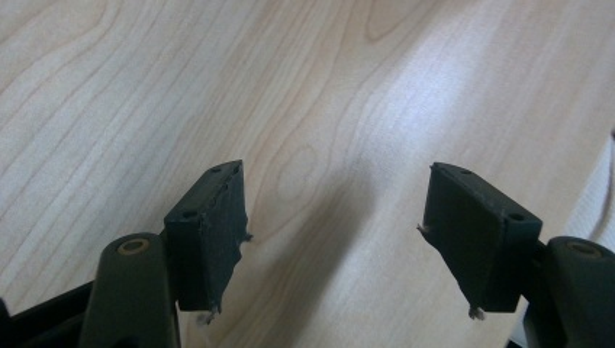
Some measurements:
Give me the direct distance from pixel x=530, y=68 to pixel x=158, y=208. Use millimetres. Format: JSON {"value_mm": 176}
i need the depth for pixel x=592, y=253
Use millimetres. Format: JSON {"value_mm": 64}
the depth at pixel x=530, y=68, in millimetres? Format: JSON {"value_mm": 148}
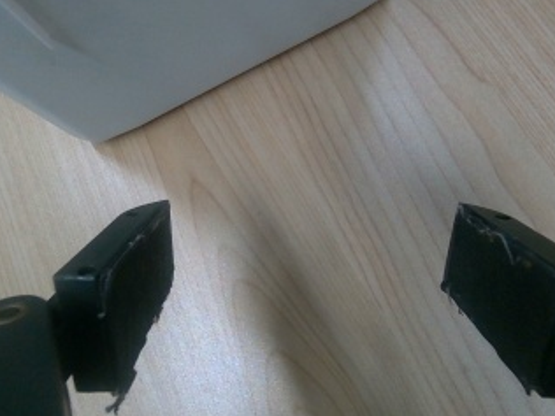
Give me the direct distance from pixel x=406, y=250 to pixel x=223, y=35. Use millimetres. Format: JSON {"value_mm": 106}
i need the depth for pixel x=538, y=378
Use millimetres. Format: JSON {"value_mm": 69}
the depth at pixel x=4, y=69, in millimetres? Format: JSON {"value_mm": 105}
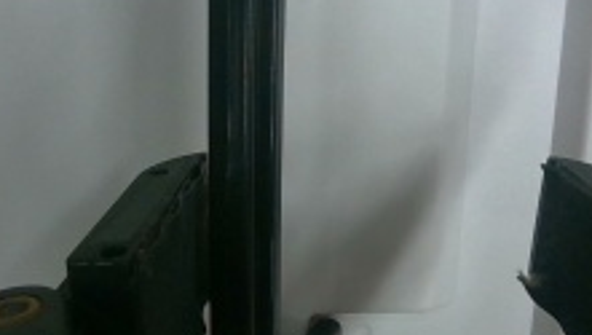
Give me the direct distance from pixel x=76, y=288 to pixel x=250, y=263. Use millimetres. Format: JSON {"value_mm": 21}
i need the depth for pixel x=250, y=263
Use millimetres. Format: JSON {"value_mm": 76}
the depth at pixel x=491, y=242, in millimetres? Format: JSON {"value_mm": 137}
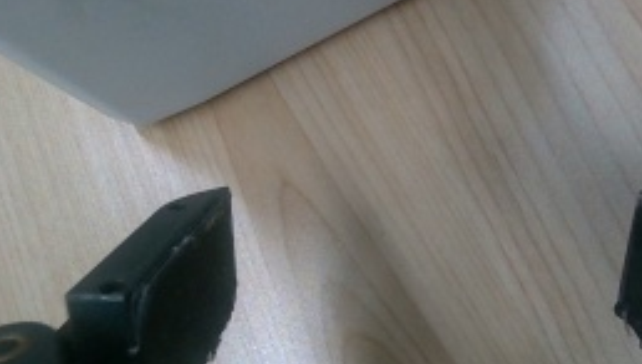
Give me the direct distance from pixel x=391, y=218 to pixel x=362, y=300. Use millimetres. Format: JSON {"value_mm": 24}
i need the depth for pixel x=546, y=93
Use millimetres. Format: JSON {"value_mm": 148}
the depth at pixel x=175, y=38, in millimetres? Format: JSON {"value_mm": 130}
